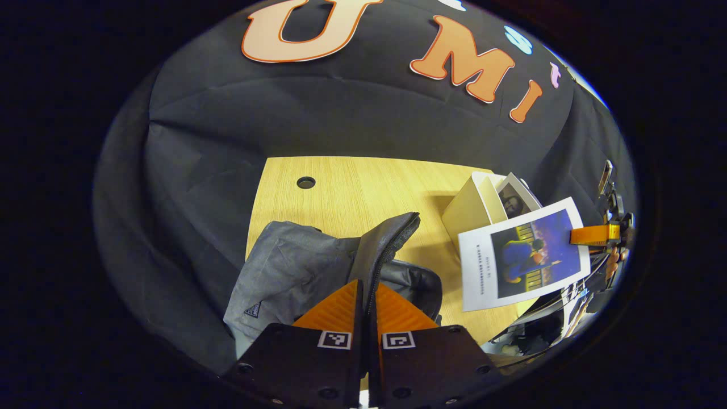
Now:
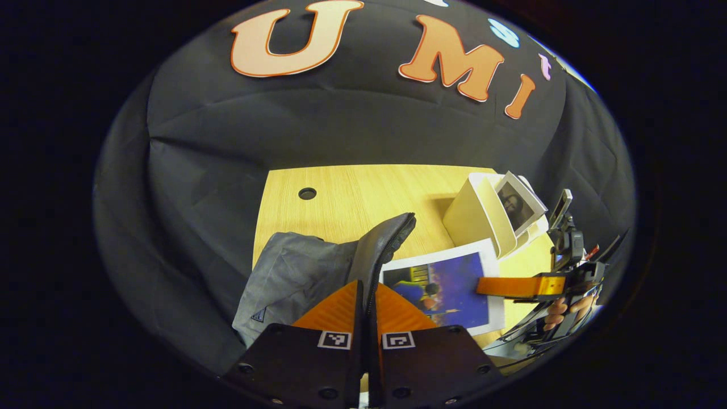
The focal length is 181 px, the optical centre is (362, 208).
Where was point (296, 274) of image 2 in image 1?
[293, 267]
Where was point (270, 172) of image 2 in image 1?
[269, 159]
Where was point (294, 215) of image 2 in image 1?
[291, 203]
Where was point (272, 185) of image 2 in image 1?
[270, 172]
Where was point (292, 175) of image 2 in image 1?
[291, 163]
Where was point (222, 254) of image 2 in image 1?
[214, 243]
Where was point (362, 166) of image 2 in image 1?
[363, 158]
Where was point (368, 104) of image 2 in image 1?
[375, 96]
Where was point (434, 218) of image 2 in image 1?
[433, 214]
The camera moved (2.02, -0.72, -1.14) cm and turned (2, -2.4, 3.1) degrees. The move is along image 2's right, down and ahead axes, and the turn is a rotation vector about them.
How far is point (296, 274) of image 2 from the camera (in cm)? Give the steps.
Same point in image 1: (293, 267)
Lens distortion: too large to triangulate
Depth ≈ 34.1 cm
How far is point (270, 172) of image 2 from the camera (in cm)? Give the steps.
Same point in image 1: (269, 159)
Lens distortion: too large to triangulate
Depth ≈ 60.9 cm
